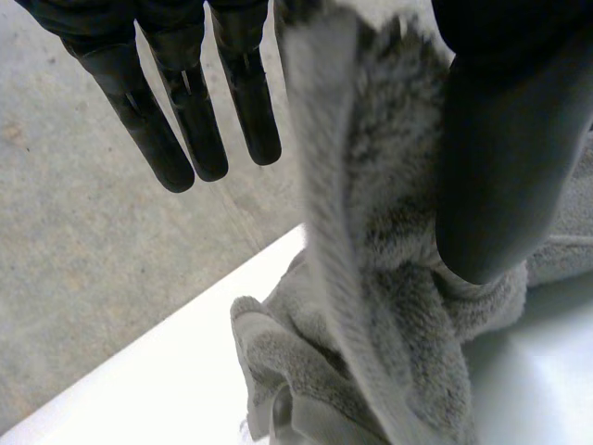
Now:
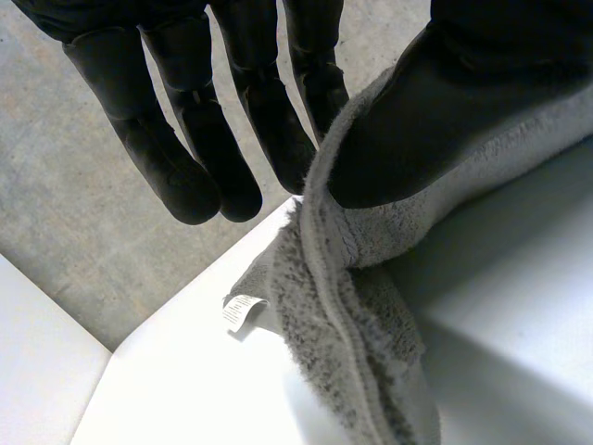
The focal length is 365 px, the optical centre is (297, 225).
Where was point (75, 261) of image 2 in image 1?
out of view
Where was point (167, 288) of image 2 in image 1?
[58, 381]
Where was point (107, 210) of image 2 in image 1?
[3, 293]
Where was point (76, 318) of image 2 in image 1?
out of view
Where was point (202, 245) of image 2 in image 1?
[107, 334]
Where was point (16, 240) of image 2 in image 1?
out of view
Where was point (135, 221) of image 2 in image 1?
[35, 305]
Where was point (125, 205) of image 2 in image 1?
[27, 288]
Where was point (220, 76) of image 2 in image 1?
hidden
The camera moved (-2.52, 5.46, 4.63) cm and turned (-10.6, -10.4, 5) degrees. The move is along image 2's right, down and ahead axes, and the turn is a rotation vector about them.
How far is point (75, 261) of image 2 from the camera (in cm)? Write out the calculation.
In image 1: out of view, so can't triangulate
Estimated depth: about 62.4 cm
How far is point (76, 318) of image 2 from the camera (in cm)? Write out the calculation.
In image 1: out of view, so can't triangulate
Estimated depth: about 63.2 cm
